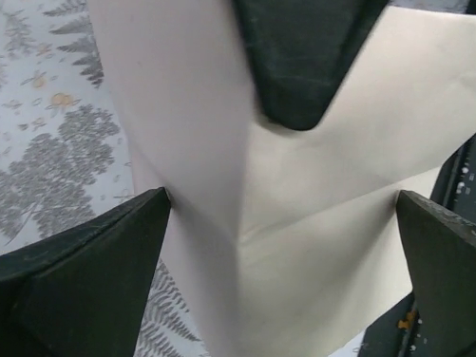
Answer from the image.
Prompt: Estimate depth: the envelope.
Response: 0.123 metres

